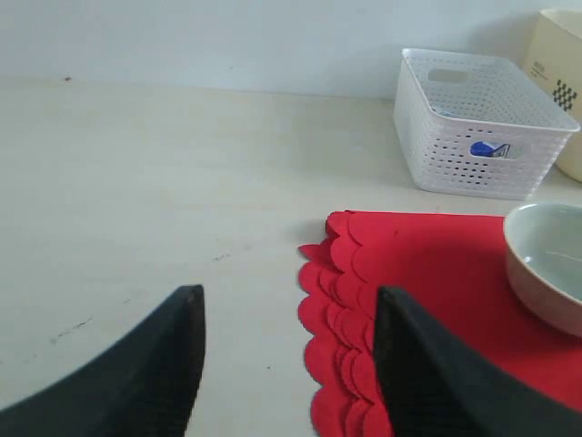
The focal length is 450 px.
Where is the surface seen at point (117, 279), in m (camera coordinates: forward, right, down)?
(0.351, -0.134, 0.062)

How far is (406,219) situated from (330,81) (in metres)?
0.31

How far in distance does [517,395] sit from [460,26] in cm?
63.8

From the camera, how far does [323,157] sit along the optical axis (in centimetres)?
52.6

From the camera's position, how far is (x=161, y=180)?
46.2 cm

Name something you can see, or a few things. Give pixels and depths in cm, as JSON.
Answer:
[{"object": "bowl", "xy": [550, 264], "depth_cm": 38.6}]

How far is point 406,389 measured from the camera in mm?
95

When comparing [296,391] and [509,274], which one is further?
[509,274]

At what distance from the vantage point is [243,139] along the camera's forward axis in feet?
1.79

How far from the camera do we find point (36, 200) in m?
0.42

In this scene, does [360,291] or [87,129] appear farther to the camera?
[87,129]

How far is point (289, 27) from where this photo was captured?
0.61 m

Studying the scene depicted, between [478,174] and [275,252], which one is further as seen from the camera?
[478,174]

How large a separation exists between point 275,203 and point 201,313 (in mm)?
335

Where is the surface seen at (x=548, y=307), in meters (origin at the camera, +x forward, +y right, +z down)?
(0.319, 0.183, 0.076)

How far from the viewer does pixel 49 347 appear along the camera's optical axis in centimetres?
29.9

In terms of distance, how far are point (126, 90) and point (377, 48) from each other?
1.170 ft

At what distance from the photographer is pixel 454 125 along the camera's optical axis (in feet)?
1.41
